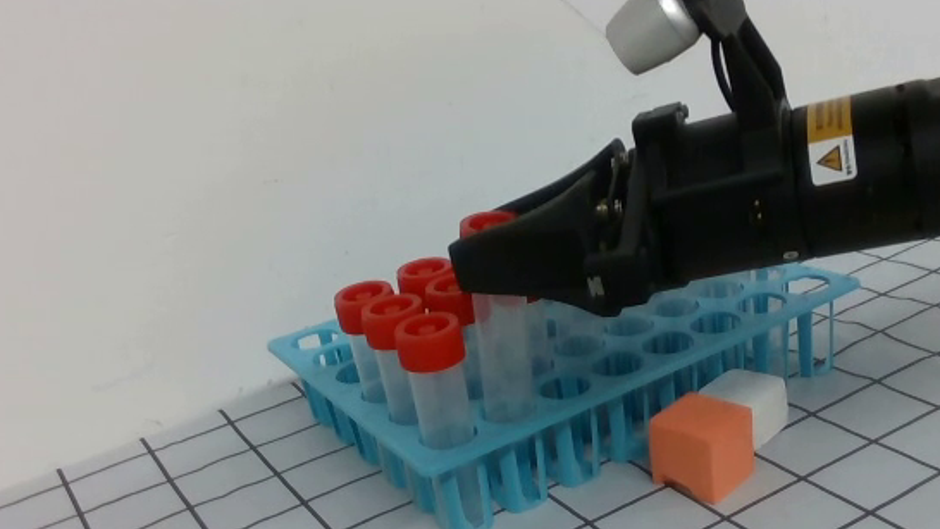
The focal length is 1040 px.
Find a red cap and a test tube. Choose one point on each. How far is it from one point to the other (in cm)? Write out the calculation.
Red cap: pixel (431, 338), depth ≈ 44.5 cm
Test tube: pixel (381, 316), depth ≈ 47.4 cm
Difference in the image plane ≈ 2.8 cm
Depth difference = 47.4 - 44.5 = 2.9 cm
Straight-line distance = √(difference in the image plane² + depth difference²) = √(2.8² + 2.9²) = 4.0 cm
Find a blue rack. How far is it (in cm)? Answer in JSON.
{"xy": [656, 352], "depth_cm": 55.3}
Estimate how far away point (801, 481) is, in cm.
50.2
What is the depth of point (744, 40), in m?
0.40
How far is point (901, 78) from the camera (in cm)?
93.6
